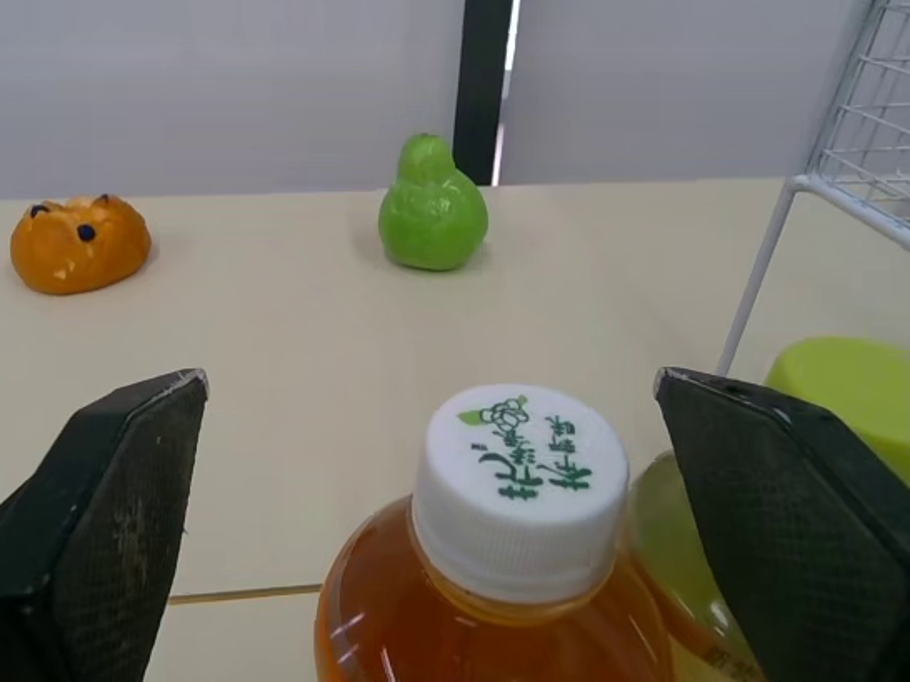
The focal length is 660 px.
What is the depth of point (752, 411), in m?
0.078
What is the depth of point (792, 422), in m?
0.073
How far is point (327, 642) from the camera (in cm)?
11.0
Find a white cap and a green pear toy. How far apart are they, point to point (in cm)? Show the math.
White cap: pixel (522, 477), depth ≈ 8.6 cm
Green pear toy: pixel (434, 210), depth ≈ 41.6 cm
Difference across the image ≈ 9.6 cm
Depth difference = 41.6 − 8.6 = 33.0 cm
Straight-line distance = √(difference across the image² + depth difference²) = √(9.6² + 33.0²) = 34.4 cm
